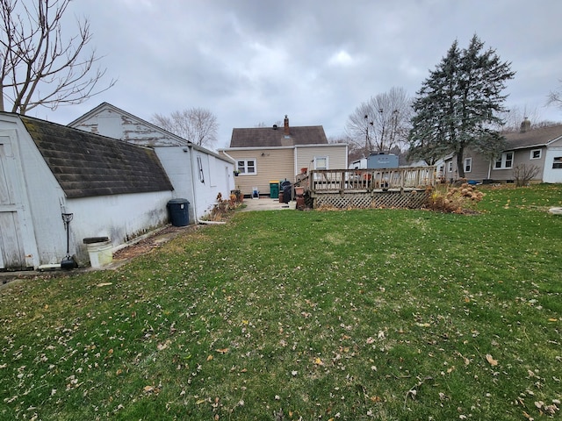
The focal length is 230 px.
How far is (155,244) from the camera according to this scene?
6.28m

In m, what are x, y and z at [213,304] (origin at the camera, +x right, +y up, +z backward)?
(-0.94, -1.33, -3.27)

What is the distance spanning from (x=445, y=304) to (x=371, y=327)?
1184mm

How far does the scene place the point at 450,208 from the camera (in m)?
8.87

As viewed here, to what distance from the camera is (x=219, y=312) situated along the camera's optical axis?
3.08m

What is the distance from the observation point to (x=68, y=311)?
3133 millimetres

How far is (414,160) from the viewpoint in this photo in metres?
24.7

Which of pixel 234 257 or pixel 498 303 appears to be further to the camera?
pixel 234 257

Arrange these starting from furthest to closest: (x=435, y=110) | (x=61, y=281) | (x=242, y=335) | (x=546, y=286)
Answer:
(x=435, y=110), (x=61, y=281), (x=546, y=286), (x=242, y=335)

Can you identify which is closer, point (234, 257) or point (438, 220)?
point (234, 257)

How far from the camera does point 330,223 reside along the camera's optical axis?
7711 millimetres

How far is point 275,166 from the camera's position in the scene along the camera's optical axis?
18.4 meters

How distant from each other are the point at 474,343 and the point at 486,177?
26514 millimetres

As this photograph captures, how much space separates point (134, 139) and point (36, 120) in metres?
4.26

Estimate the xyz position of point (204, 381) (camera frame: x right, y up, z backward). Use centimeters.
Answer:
(-68, -151, -206)

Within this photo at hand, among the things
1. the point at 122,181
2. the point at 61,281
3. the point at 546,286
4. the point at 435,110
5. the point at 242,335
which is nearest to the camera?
the point at 242,335

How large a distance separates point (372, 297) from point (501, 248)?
3.70 meters

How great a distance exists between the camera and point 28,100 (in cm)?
865

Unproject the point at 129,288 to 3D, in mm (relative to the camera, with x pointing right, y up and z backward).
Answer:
(-2443, -1267, -3758)

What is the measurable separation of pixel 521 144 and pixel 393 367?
26404mm

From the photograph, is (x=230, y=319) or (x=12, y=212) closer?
(x=230, y=319)

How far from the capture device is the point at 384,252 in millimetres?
4977

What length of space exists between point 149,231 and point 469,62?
26028 mm
